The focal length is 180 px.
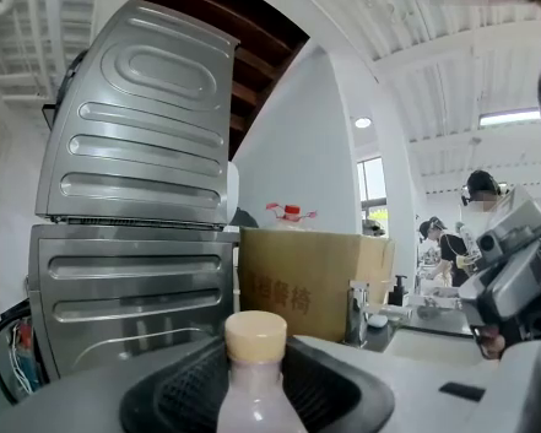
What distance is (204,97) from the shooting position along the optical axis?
20.85 inches

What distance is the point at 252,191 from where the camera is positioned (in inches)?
72.20

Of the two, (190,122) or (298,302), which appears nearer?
(190,122)

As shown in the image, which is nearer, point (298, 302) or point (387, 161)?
point (298, 302)

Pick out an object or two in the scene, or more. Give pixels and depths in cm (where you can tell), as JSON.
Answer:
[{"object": "ribbed metal appliance", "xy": [136, 233], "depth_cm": 35.8}, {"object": "small bottle", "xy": [260, 418]}]

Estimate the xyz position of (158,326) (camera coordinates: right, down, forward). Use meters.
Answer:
(-0.269, 0.258, 0.347)

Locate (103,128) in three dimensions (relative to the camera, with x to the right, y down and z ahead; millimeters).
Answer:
(-379, -226, 328)

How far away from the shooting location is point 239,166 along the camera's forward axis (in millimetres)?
2035

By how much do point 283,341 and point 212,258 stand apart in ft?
1.427

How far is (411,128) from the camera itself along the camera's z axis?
8.197ft

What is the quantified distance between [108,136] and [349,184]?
1151mm

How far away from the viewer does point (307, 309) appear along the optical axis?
0.552 meters

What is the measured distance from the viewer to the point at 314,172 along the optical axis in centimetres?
131.3

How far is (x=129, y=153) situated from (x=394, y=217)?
195.2 cm

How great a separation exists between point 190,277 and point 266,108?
182.5 cm

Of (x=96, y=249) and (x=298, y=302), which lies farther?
(x=298, y=302)

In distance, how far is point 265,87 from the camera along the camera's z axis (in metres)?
1.565

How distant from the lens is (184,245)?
43.0cm
